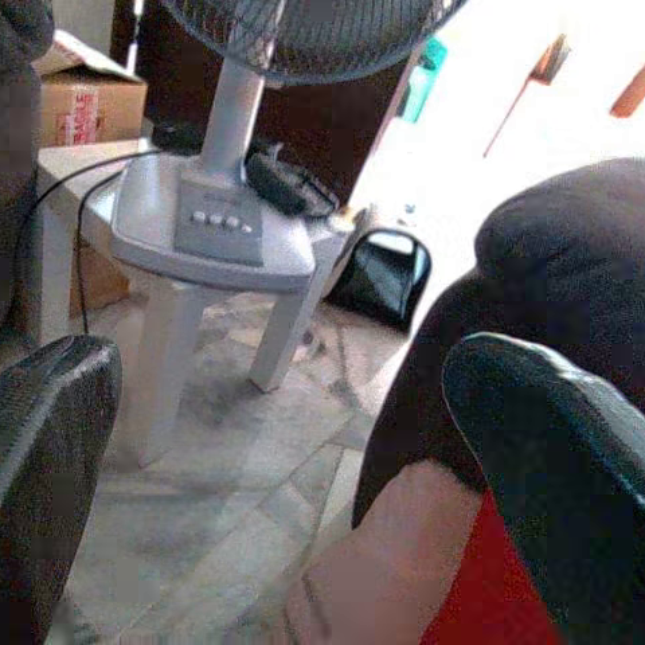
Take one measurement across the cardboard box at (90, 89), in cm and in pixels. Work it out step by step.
True size ≈ 14.2 cm
Edge pixels: (87, 47), (95, 141)
Size in pixels = √((95 - 87)² + (141 - 47)²) = 94 px
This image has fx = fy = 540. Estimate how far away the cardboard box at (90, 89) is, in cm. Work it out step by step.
Distance = focal length × true size / size in pixels = 540 × 14.2 / 94 = 81.6 cm
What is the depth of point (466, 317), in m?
0.508
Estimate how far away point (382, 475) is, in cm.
64.5
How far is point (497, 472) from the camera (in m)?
0.086
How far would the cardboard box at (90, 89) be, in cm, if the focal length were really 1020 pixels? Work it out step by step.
Distance = focal length × true size / size in pixels = 1020 × 14.2 / 94 = 154.1 cm
